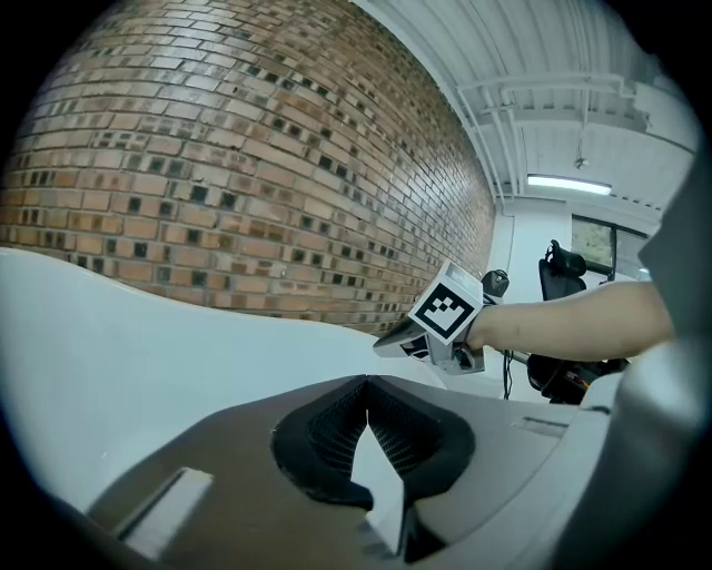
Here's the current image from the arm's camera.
Question: Depth estimate for the surface at 260,219, please. Report lengths in inches.
Answer: 17.8 inches.

Question: Which of the surface at 416,281 and the surface at 374,423 is at the greater distance from the camera?
Answer: The surface at 416,281.

Question: How far away from the viewer does the surface at 288,279 sit (inches)?
Answer: 21.9 inches.

Question: Does the surface at 383,441 or the surface at 476,267 sit farther from the camera?
Answer: The surface at 476,267.

Question: Estimate the camera's range to the surface at 461,223. Report lengths in inches.
Answer: 53.9 inches.

Question: Quick check: how far is the surface at 476,267 from the surface at 260,219 (inches)?
Answer: 96.7 inches.

